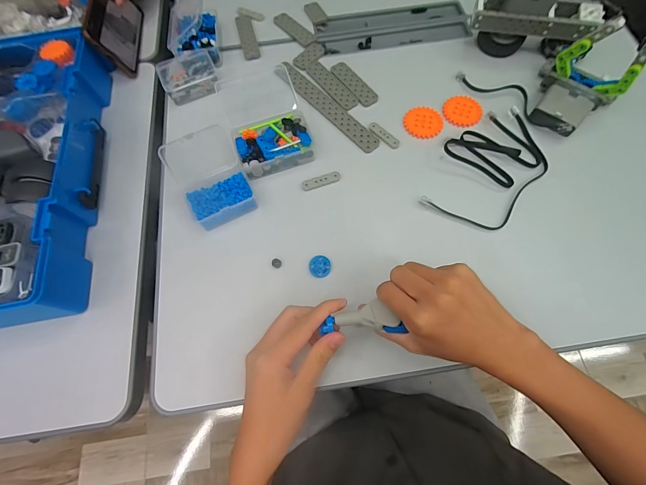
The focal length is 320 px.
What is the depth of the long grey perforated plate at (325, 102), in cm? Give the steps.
Endpoints: (282, 63), (378, 147)
Actual size ≈ 17.6 cm
Size in pixels = √((378 − 282)² + (147 − 63)²) = 128 px
Depth = focal length × actual size / size in pixels = 320 × 17.6 / 128 = 44.0 cm
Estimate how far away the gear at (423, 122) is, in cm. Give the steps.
Endpoints: (402, 122), (443, 122)
Actual size ≈ 5.5 cm
Size in pixels = 443 − 402 = 41 px
Depth = focal length × actual size / size in pixels = 320 × 5.5 / 41 = 42.9 cm
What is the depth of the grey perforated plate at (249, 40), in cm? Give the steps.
Endpoints: (242, 15), (253, 60)
Actual size ≈ 7.3 cm
Size in pixels = √((253 − 242)² + (60 − 15)²) = 46 px
Depth = focal length × actual size / size in pixels = 320 × 7.3 / 46 = 50.8 cm
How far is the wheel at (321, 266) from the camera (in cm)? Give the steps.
Endpoints: (319, 255), (319, 278)
Actual size ≈ 2.6 cm
Size in pixels = 278 − 255 = 23 px
Depth = focal length × actual size / size in pixels = 320 × 2.6 / 23 = 36.2 cm
